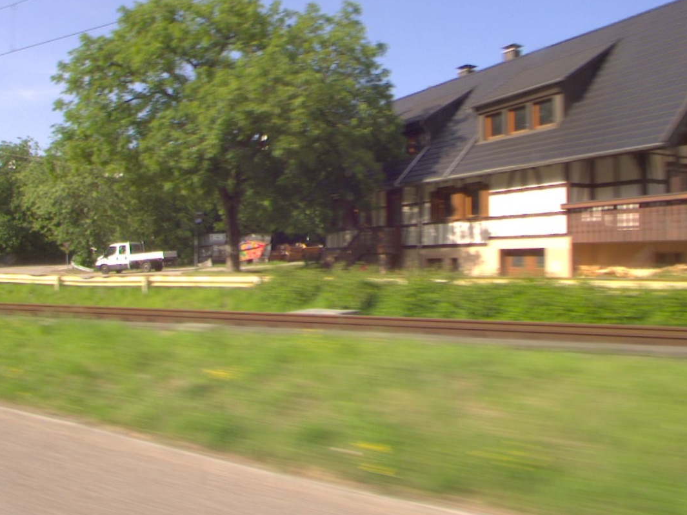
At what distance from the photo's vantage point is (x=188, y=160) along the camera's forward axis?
23.2m

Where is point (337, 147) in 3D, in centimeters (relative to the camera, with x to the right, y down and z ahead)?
(-27, -434, 2606)

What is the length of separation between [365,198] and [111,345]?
1981 centimetres

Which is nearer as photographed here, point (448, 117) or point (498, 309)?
point (498, 309)

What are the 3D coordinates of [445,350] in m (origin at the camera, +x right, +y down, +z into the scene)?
(0.87, 0.78, 5.59)

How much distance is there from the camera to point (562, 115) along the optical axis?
2226cm

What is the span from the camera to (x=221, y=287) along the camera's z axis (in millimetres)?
16869

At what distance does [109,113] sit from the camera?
2574 centimetres

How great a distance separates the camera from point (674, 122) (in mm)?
18146

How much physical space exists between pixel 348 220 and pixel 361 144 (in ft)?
26.1

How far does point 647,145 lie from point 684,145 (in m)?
1.85

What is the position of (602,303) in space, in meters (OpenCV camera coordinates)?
(4.77, 0.82, 12.14)

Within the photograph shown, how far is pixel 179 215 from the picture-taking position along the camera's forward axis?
56158mm

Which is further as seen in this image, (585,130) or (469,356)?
(585,130)

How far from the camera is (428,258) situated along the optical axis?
86.9 ft

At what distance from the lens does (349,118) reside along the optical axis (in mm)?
24372

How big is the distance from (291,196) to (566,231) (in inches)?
434

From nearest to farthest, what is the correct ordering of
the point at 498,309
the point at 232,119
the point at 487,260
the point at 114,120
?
1. the point at 498,309
2. the point at 232,119
3. the point at 487,260
4. the point at 114,120

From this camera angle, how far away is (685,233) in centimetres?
1788

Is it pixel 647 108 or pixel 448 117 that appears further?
pixel 448 117

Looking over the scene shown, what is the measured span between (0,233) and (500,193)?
2622 inches

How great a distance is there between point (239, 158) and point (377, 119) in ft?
21.6

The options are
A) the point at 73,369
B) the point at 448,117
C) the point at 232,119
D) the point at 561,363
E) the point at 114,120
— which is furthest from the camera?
the point at 448,117
